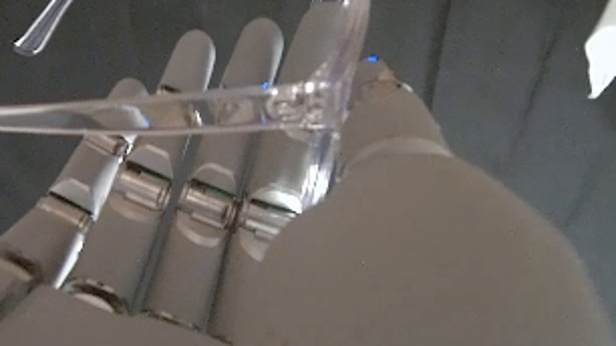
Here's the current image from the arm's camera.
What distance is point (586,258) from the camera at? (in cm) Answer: Approx. 67.8 cm
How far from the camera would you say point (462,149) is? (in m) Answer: Approx. 0.628 m
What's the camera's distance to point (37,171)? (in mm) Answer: Approx. 684 mm
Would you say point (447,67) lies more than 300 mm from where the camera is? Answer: Yep
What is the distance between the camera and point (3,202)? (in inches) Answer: Approx. 28.1 in
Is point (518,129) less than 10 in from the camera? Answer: Nope
